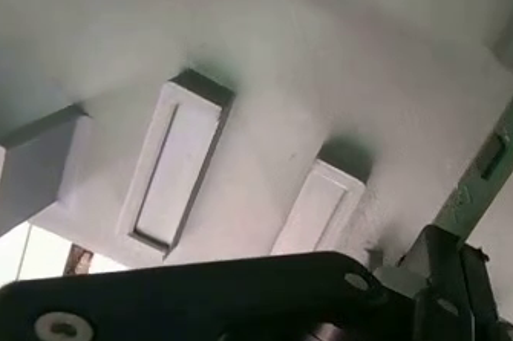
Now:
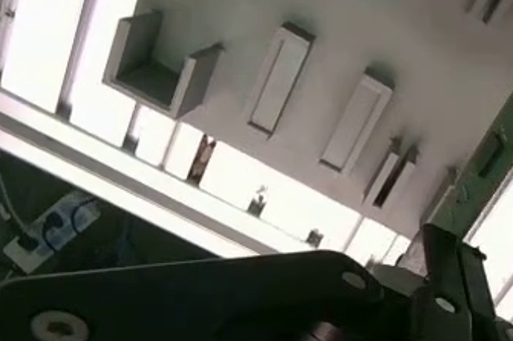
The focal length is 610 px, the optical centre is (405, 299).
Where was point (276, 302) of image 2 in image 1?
on the gripper
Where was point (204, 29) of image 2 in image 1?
[48, 81]
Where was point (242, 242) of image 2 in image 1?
out of view
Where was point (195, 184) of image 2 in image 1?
hidden
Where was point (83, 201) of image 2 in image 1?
hidden
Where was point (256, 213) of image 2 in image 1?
out of view
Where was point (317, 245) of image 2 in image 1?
out of view
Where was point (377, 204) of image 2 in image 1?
out of view
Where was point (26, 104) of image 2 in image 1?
out of view
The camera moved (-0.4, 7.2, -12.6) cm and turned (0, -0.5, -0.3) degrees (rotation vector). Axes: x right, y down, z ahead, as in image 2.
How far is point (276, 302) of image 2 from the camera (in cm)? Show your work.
Same point in image 1: it moves with the camera, so can't triangulate
Estimated depth: about 10.0 cm
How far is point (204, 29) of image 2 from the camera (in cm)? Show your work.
Same point in image 1: (48, 81)
Lens distortion: small
Corrected for the turn = (48, 81) rotated by (0, 0.5, 0.3) degrees = (56, 80)
Shift in x = 56 - 204 = -148 px
Pixels from centre = 56 - 405 = -349 px
Depth = (focal length * move right - pixels from centre * move ahead) / shift = (610 * (-0.4) - (-349) * (-12.6)) / (-148) = (-244 - 4397.4) / (-148) = -4641.4 / (-148) = 31.4 cm
